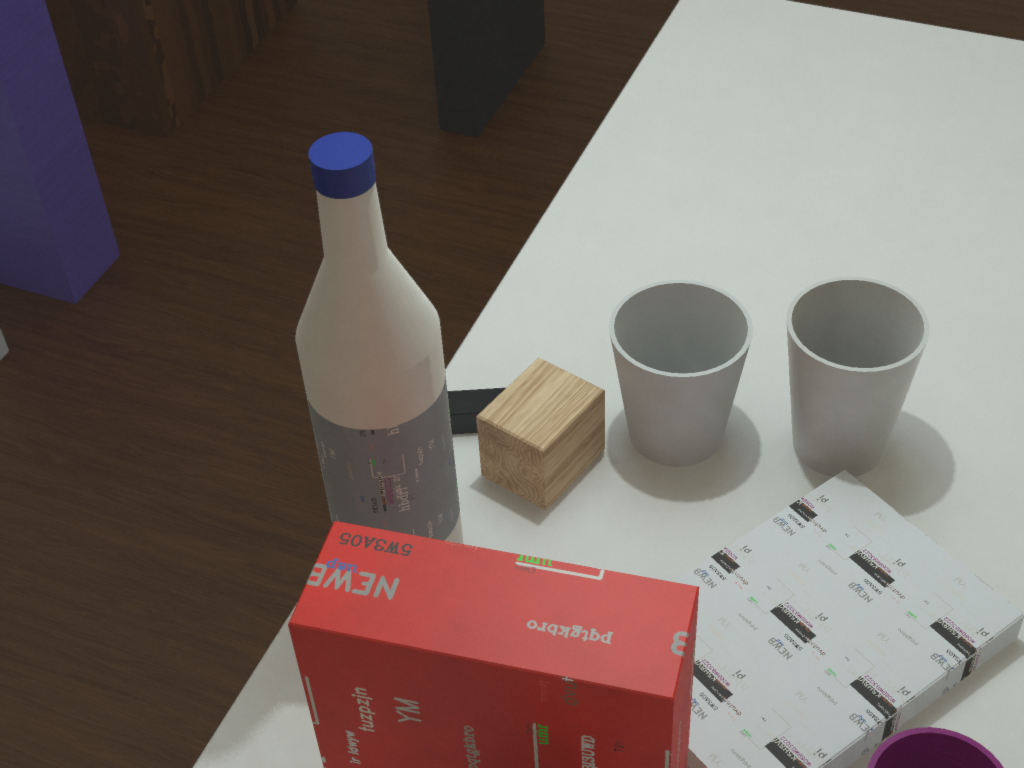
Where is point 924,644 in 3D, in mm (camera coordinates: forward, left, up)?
(835, -227, -143)

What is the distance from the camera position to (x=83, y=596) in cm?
195.4

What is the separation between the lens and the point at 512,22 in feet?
8.659

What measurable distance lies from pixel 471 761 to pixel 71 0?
2132 millimetres

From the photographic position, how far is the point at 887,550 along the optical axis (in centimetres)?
88.3

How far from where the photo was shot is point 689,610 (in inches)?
25.32

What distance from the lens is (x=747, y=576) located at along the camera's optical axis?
2.867 ft

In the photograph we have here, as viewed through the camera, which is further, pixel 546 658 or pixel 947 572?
pixel 947 572

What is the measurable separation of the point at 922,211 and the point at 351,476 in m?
0.534

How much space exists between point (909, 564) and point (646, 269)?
0.324m

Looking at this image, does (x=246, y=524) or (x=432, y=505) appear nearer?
(x=432, y=505)

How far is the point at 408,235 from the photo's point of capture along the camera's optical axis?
2445 millimetres

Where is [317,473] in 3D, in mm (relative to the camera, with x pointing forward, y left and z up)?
(2087, 268, -123)

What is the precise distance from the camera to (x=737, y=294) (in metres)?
1.080

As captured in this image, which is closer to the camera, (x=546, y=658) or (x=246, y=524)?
(x=546, y=658)

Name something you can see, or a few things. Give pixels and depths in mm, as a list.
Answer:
- cup (679,343): 978 mm
- bottle (374,363): 766 mm

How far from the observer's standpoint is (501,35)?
8.551 ft

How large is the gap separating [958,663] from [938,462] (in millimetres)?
169
